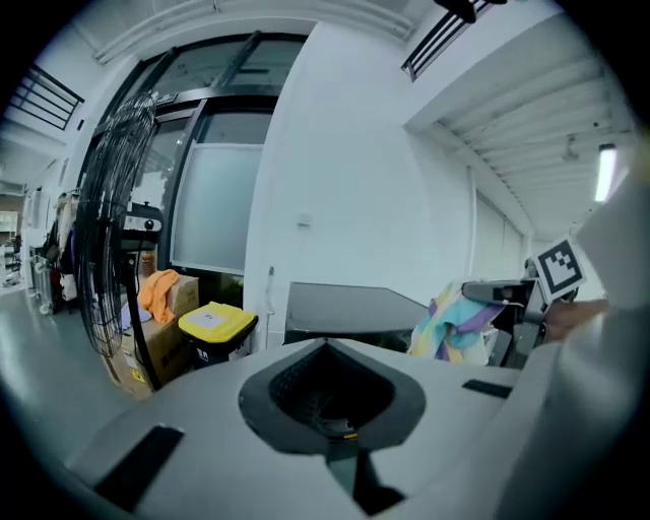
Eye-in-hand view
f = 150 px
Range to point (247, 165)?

122.2 centimetres

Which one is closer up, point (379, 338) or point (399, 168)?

point (379, 338)

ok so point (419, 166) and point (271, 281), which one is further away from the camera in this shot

point (419, 166)

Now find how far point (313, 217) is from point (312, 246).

20.2 centimetres

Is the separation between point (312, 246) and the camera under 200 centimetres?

yes

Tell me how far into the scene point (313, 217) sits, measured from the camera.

105.8 centimetres

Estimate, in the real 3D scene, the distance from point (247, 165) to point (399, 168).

139.2 centimetres

